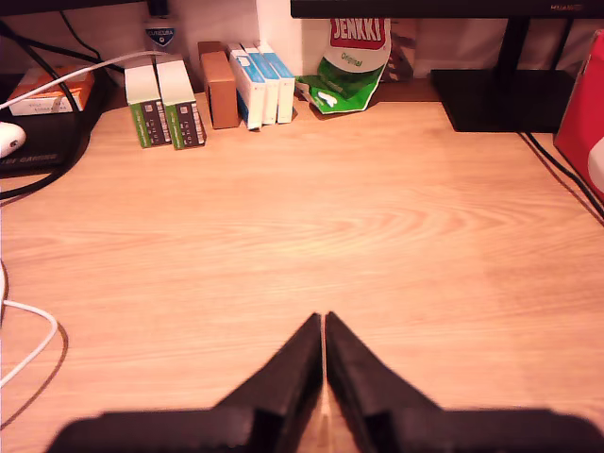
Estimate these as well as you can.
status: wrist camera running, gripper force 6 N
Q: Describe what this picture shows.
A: A dark gripper points over a mostly clear wooden desk, with several small boxes, a green and white Jenkki bag, cables and a black monitor stand around its edges.
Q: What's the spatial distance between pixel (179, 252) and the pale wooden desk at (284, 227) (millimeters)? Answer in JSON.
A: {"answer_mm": 84}
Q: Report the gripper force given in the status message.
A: 6 N
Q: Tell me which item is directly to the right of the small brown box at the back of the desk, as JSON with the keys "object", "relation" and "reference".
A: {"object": "white and blue boxes", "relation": "right of", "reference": "small brown box"}
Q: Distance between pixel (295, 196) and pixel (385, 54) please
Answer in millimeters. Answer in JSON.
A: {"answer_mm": 238}
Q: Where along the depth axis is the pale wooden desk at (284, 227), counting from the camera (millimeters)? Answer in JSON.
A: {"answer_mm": 350}
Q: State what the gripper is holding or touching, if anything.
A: The gripper isn't holding anything.
